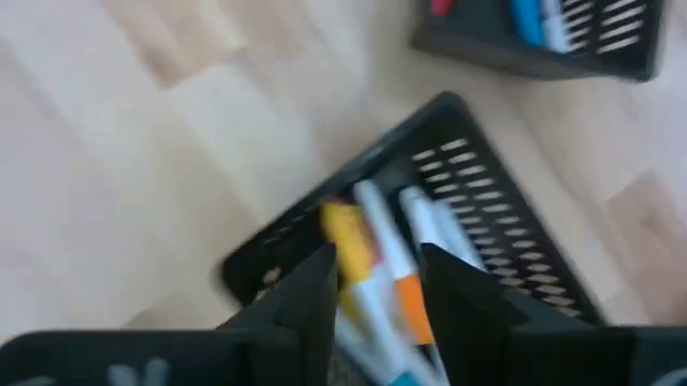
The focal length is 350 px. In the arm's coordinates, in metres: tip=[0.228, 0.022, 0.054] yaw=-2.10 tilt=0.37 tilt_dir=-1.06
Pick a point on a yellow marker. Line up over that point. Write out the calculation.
Yellow marker: at (346, 241)
Going straight down, the gripper lands at: (352, 234)
Gap right in the picture ≈ -0.003 m
Gap up in the picture ≈ -0.003 m
Picture right, in the arm's axes = (cos(yaw), sin(yaw)) = (cos(-2.10), sin(-2.10)) = (-0.505, -0.863)
Picture up, in the arm's axes = (-sin(yaw), cos(yaw)) = (0.863, -0.505)
Move = gap right · picture right + gap up · picture up = -0.003 · (-0.505, -0.863) + (-0.003) · (0.863, -0.505) = (-0.001, 0.004) m
Target = tip + move = (0.228, 0.022) + (-0.001, 0.004) = (0.227, 0.026) m
Length of the move = √((-0.001)² + 0.004²) = 0.004 m
Lined up before moving (within 0.02 m)? 0.004 < 0.02, so yes
